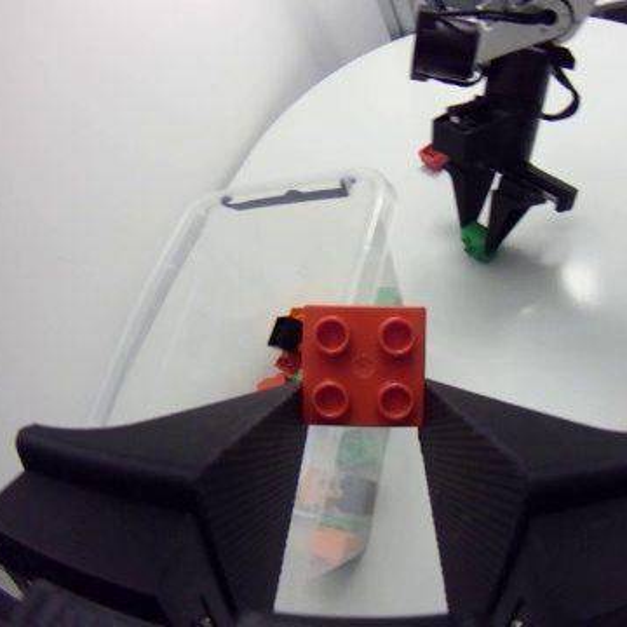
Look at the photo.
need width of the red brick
roughly 31 millimetres
